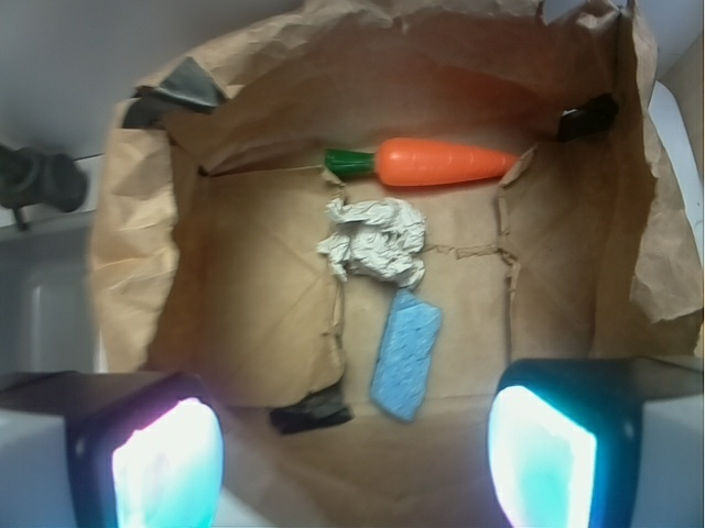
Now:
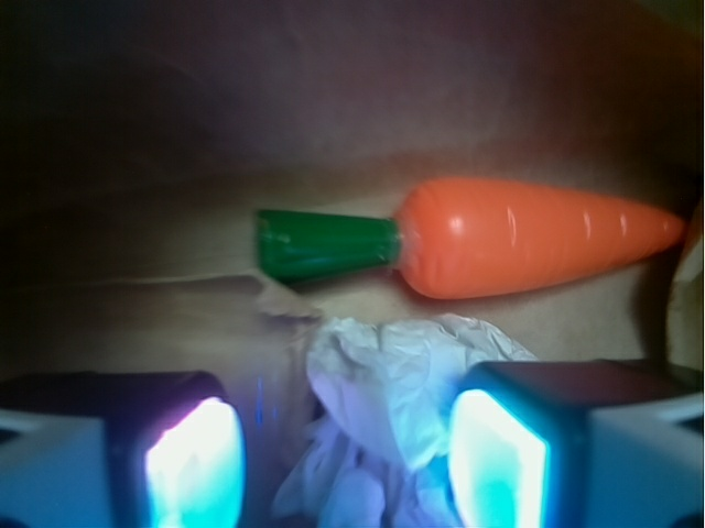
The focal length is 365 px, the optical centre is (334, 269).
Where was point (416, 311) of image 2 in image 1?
[386, 192]
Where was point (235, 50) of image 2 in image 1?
[320, 95]
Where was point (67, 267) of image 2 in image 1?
[260, 167]
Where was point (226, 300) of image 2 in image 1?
[313, 181]
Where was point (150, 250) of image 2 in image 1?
[288, 162]
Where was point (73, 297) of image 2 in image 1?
[262, 177]
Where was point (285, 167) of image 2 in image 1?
[339, 133]
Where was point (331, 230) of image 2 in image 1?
[349, 155]
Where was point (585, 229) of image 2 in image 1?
[448, 158]
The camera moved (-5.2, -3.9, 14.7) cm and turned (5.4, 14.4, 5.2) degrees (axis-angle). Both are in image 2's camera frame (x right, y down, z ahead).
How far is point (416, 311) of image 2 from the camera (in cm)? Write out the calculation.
Same point in image 1: (386, 192)
Lens distortion: small
With the camera's turn undone = (386, 192) rotated by (-5.4, -14.4, -5.2) degrees = (288, 227)
Parallax in x = 288 - 416 = -128 px
Pixels from centre = 288 - 334 = -46 px
Depth = (focal length * move right - pixels from centre * move ahead) / parallax = (365 * (-5.2) - (-46) * 14.7) / (-128) = (-1898 - (-676.2)) / (-128) = -1221.8 / (-128) = 9.5 cm
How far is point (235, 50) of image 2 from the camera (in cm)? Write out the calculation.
Same point in image 1: (320, 95)
Lens distortion: too large to triangulate
Estimated depth ≈ 6.5 cm
